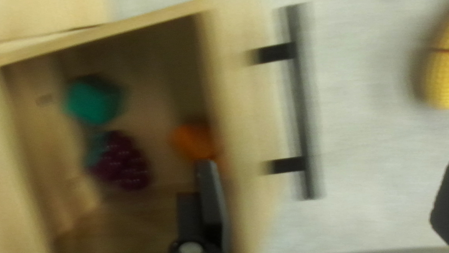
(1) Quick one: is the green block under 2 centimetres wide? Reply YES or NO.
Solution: NO
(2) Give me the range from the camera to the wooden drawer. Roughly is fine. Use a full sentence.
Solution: The wooden drawer has a depth from the camera of 22 centimetres.
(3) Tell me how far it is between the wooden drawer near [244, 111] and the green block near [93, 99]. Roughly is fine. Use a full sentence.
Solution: The straight-line distance between the wooden drawer and the green block is 17 centimetres.
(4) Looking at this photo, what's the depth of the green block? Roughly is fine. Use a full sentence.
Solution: The green block appears at a camera distance of 35 centimetres.
